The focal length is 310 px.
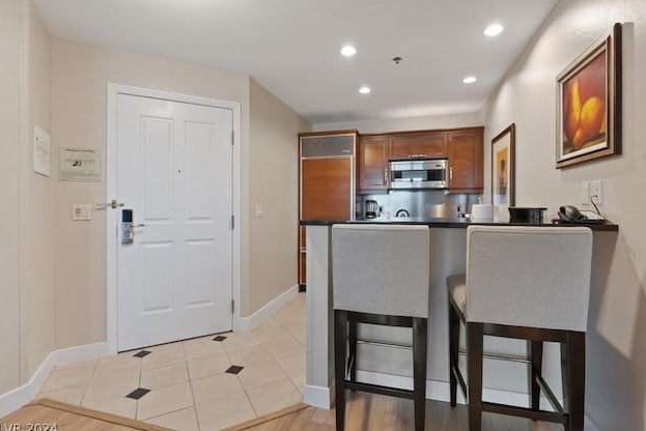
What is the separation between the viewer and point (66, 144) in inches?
88.7

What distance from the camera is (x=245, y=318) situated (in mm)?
2900

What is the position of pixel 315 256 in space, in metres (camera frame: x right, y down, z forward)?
(-0.04, 0.23, 1.75)

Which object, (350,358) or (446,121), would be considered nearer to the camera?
(350,358)

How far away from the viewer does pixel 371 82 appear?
10.2 feet

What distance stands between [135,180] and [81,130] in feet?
1.60

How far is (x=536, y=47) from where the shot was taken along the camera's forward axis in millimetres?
2155

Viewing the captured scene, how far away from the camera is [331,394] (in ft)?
5.77

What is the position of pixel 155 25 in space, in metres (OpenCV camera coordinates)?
(-1.14, -1.29, 2.13)

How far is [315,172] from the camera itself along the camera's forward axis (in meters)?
4.18

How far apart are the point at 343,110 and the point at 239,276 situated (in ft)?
8.21

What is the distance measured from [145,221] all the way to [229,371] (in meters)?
1.35

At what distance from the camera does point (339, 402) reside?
1.44 meters

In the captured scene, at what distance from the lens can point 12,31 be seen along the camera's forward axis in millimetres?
1747

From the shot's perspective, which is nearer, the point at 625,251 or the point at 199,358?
the point at 625,251

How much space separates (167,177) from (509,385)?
278 centimetres

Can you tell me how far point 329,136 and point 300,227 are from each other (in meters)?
1.29

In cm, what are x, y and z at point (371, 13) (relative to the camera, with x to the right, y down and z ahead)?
(31, -129, 201)

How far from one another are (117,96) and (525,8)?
2897 millimetres

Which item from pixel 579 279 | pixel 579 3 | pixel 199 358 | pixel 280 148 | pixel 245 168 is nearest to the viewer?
pixel 579 279

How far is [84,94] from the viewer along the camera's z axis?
2317 millimetres

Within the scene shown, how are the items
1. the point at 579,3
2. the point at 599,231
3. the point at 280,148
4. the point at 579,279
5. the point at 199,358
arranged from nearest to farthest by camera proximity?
1. the point at 579,279
2. the point at 599,231
3. the point at 579,3
4. the point at 199,358
5. the point at 280,148

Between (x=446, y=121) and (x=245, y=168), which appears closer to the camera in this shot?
(x=245, y=168)
